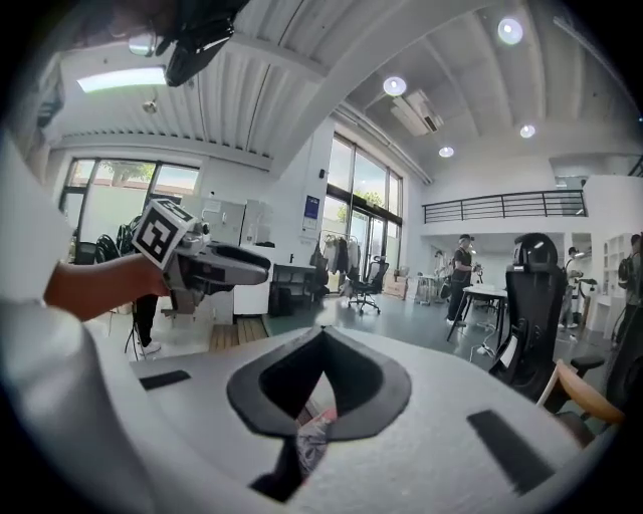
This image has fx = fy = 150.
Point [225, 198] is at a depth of 227 centimetres.
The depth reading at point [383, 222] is 479 centimetres.
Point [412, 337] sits 179 centimetres from the camera.
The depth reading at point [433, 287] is 435 centimetres.
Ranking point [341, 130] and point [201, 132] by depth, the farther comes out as point [341, 130].
